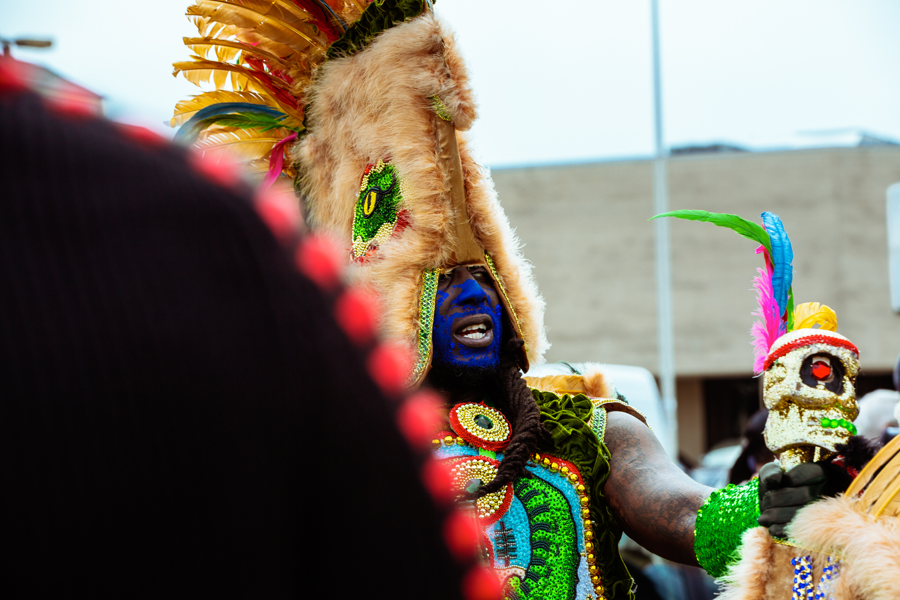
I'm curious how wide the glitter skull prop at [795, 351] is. Approx. 0.4 feet.
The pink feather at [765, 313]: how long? Approx. 0.6 feet.
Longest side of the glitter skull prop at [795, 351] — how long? Approx. 1.1 feet.
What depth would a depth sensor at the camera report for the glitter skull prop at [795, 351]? Approx. 5.2 feet.
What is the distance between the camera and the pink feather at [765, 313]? Approx. 5.7 feet.
